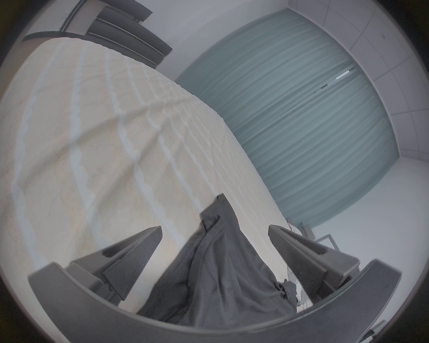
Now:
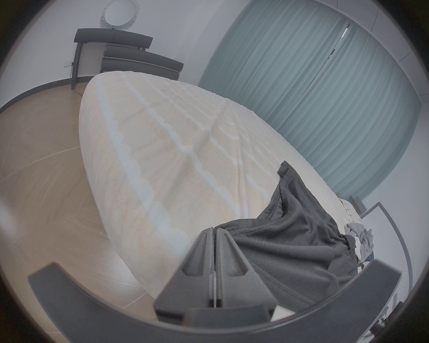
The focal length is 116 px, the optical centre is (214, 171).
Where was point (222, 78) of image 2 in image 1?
[205, 76]
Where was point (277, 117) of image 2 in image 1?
[248, 131]
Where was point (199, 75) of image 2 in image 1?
[183, 66]
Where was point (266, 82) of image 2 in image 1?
[247, 93]
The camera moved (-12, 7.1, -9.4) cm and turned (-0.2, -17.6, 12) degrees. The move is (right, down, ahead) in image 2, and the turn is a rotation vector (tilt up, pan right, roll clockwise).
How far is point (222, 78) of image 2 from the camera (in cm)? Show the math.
Same point in image 1: (205, 76)
Lens distortion: too large to triangulate
Depth ~ 164.2 cm
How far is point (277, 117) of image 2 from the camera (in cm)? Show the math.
Same point in image 1: (248, 131)
Lens distortion: too large to triangulate
Depth ~ 138.5 cm
